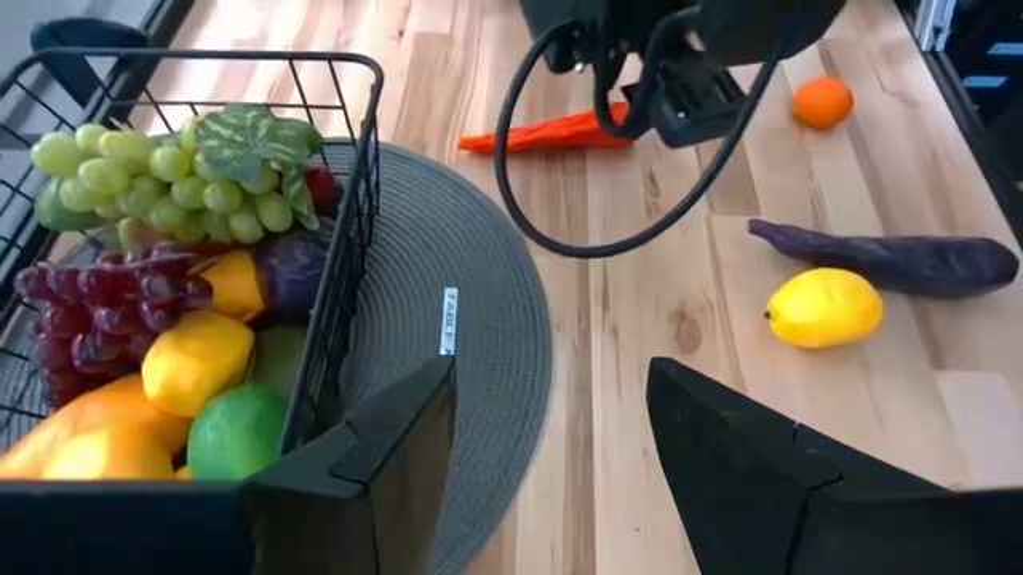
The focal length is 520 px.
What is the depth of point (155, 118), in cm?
45.3
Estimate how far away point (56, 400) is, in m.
0.281
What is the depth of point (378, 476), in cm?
6.1
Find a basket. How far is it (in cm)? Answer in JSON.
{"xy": [130, 104], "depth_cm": 44.9}
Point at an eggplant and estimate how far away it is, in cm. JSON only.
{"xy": [932, 265], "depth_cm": 33.2}
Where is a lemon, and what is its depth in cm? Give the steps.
Pixel: (825, 309)
Opposite edges: (768, 308), (883, 308)
Apparent size = 883 - 768 = 115 px
Real size ≈ 6.6 cm
Distance = focal length · real size / apparent size = 520 · 6.6 / 115 = 29.8 cm
